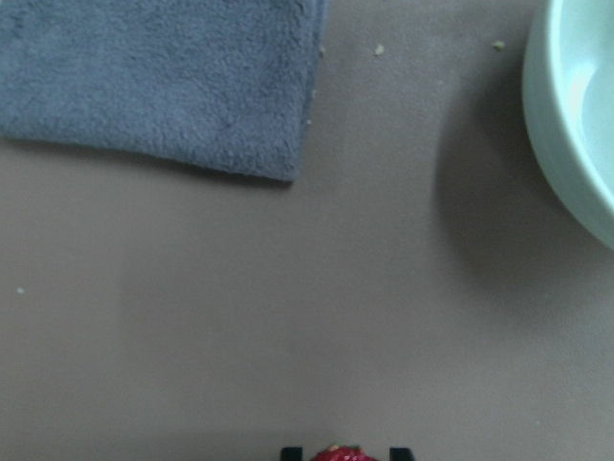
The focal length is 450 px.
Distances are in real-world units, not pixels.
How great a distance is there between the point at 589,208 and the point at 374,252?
0.235 ft

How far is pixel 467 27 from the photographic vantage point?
6.86 inches

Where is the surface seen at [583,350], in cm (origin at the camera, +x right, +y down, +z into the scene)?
(10.3, 4.5, 16.6)

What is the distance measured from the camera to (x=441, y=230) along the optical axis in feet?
0.56

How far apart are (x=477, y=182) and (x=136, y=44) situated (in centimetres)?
14.0

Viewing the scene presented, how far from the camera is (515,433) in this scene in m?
0.17

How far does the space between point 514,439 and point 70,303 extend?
0.570 feet

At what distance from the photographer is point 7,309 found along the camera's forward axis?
170 millimetres

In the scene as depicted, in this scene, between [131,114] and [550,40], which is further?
[131,114]

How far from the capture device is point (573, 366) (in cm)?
16.6

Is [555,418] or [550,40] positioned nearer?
[550,40]

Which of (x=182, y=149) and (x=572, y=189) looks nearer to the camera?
(x=572, y=189)

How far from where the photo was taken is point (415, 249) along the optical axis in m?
0.17

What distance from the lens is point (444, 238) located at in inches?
6.67

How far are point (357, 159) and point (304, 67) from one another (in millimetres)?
39

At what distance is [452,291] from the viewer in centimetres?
16.8

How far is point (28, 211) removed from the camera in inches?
6.76

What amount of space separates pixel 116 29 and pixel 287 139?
8.1 centimetres

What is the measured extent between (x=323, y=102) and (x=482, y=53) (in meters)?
0.07

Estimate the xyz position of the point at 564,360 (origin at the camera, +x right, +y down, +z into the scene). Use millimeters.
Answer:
(96, 48, 166)

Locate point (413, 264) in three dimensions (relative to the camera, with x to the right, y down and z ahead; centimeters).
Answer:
(4.0, 1.3, 16.9)
